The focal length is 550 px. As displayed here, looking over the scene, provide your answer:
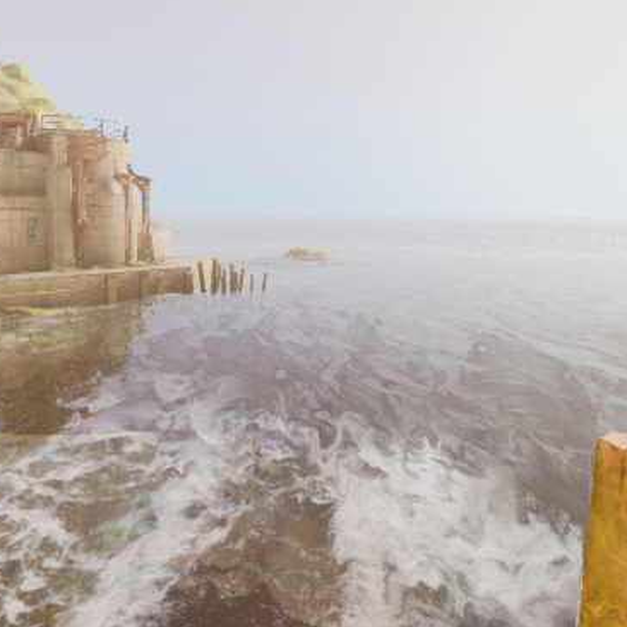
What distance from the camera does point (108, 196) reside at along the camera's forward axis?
2927 centimetres

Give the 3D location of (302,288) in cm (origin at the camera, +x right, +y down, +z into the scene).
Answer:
(-75, -205, 4019)

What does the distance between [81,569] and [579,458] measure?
33.9ft

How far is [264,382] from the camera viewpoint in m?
18.3

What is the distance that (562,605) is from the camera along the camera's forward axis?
8.09m

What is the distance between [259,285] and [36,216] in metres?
17.7

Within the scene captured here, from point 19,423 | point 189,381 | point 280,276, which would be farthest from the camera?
point 280,276

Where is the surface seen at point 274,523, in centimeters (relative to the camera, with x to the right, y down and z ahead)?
(-59, 325, 952)

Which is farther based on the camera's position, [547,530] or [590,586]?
[547,530]

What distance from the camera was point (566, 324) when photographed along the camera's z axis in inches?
1094

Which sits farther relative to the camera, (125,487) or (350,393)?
(350,393)

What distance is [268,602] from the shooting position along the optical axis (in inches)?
295

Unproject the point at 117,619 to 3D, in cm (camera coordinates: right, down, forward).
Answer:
(-233, 356, 739)

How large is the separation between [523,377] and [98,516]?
46.8 feet

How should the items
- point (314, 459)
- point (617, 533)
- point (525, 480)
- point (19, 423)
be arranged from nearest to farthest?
point (617, 533)
point (525, 480)
point (314, 459)
point (19, 423)

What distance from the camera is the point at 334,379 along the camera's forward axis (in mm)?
18711

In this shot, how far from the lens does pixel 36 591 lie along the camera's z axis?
7574mm

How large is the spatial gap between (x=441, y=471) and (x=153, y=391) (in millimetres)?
9178

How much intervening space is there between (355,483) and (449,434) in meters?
4.14

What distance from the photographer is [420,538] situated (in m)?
9.24

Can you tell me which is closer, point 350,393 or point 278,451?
point 278,451

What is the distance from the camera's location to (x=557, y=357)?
21563mm

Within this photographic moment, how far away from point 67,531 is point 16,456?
3.04 meters
